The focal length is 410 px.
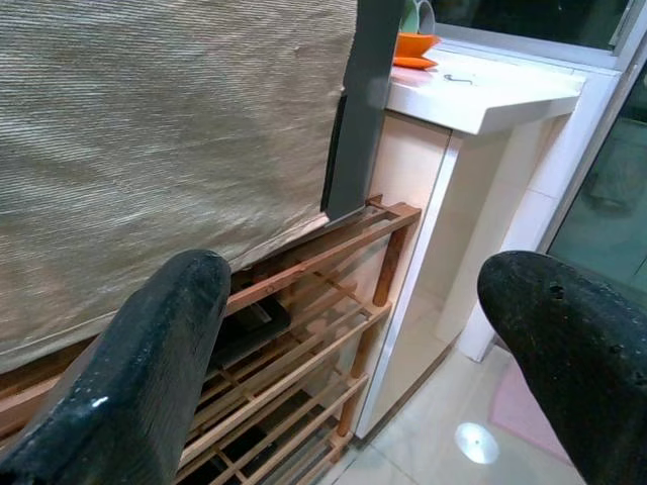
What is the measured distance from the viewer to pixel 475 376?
111.6 centimetres

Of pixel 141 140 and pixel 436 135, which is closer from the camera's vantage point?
pixel 141 140

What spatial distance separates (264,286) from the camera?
0.391m

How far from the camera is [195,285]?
0.082 meters

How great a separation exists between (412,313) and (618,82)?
66.7cm

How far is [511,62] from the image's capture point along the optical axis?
3.100 ft

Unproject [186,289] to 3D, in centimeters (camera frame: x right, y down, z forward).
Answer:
(-2.6, 1.0, 7.8)

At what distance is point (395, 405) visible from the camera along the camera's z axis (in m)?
0.974

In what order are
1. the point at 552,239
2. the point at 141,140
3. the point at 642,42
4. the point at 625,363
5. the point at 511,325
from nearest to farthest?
the point at 625,363
the point at 511,325
the point at 141,140
the point at 642,42
the point at 552,239

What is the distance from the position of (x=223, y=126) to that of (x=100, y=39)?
94 millimetres

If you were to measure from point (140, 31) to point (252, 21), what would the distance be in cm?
7.8

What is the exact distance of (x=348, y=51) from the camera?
0.356 meters

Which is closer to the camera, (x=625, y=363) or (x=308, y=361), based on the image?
(x=625, y=363)

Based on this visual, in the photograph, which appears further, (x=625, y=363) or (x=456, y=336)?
(x=456, y=336)

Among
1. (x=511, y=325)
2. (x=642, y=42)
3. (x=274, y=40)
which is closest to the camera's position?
(x=511, y=325)

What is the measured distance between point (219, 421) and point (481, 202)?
0.568m

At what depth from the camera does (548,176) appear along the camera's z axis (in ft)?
3.060

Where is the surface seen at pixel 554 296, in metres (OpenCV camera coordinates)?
(0.043, 0.011, 0.075)

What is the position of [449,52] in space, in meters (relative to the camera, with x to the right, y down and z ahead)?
(0.321, -0.478, 1.036)

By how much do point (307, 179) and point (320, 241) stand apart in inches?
4.31

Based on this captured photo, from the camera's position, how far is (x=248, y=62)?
0.913ft

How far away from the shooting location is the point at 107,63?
0.214 meters

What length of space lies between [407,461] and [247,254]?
0.759 m
